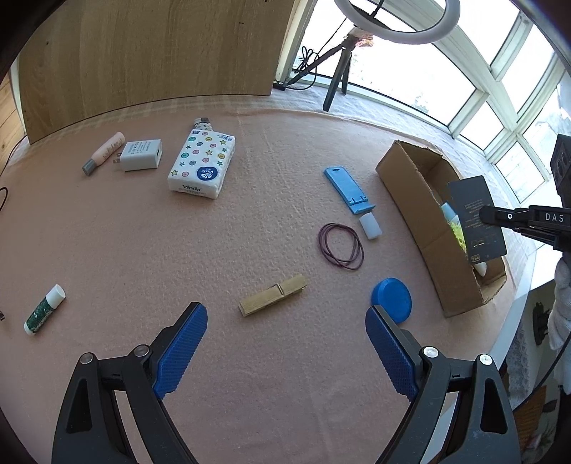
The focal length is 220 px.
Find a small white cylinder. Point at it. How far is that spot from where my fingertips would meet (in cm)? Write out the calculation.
Where the fingertips would meet: pixel (286, 301), depth ≈ 13.1 cm
Small white cylinder: pixel (370, 225), depth ≈ 24.4 cm
Forward = object depth − fingertip depth = 24.4 − 13.1 = 11.3 cm
Right of the fingertips ≈ 9.8 cm
Down from the fingertips ≈ -5.6 cm
Straight-line distance = √(forward² + right² + down²) = √(11.3² + 9.8² + (-5.6)²) = 16.0 cm
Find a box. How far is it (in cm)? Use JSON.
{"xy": [414, 200], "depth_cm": 25.6}
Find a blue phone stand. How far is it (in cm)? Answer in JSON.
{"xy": [348, 189], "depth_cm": 27.2}
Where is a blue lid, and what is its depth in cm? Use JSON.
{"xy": [391, 296], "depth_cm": 20.1}
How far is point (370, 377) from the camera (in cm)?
16.8
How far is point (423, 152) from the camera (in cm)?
30.7
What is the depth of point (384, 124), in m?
0.466
